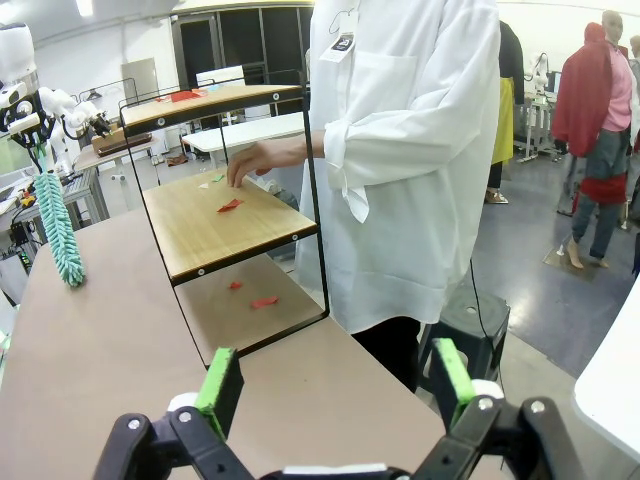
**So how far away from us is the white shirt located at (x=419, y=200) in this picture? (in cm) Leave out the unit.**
52.2

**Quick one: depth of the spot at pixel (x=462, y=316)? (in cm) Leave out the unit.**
116.0

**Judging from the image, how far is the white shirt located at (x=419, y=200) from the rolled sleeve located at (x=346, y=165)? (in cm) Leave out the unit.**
13.8

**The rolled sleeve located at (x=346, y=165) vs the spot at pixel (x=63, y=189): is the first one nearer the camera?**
yes

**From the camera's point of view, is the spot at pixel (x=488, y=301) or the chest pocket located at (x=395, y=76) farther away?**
spot at pixel (x=488, y=301)

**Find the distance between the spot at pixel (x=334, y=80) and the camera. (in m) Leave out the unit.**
0.551

